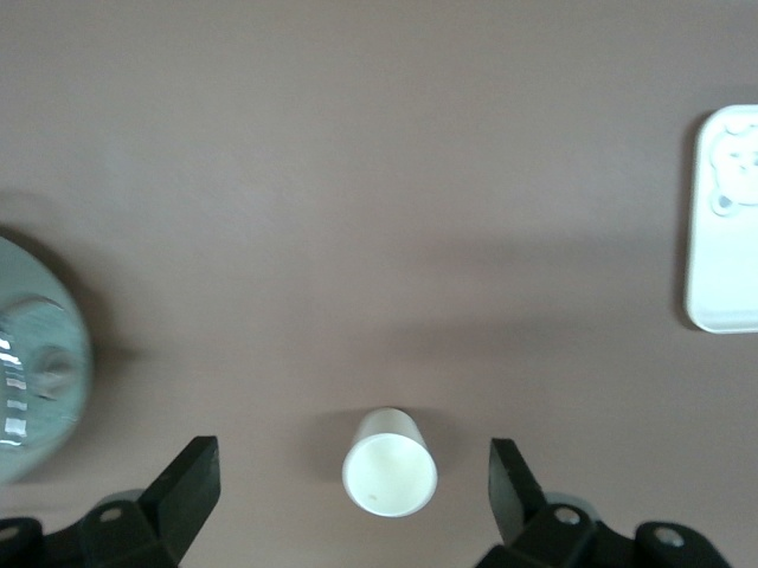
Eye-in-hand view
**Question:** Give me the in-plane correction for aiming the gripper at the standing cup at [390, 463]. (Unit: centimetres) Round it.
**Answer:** Move 2 cm right and 11 cm down to align with the standing cup at [390, 463].

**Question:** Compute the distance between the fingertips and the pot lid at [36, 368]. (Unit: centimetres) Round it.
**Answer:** I estimate 32 cm.

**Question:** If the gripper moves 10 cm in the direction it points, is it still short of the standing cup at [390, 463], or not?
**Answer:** yes

